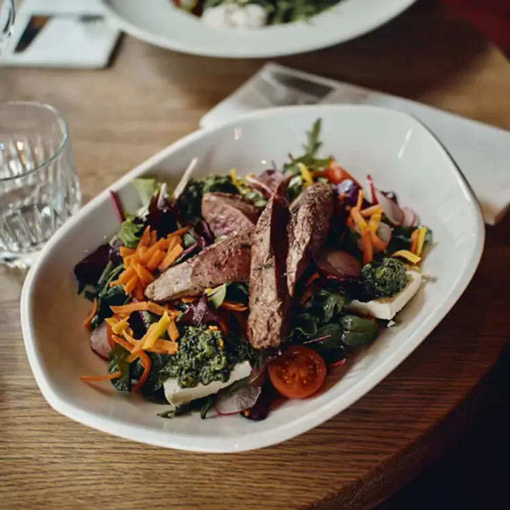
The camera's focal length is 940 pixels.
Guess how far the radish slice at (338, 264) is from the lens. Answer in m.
~0.603 meters
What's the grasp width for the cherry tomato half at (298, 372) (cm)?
~3.5 centimeters
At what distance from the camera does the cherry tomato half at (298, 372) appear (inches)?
~22.5 inches
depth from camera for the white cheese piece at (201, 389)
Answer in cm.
~56.6 centimeters
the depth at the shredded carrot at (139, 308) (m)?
~0.589 meters
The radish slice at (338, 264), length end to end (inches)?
~1.2 inches
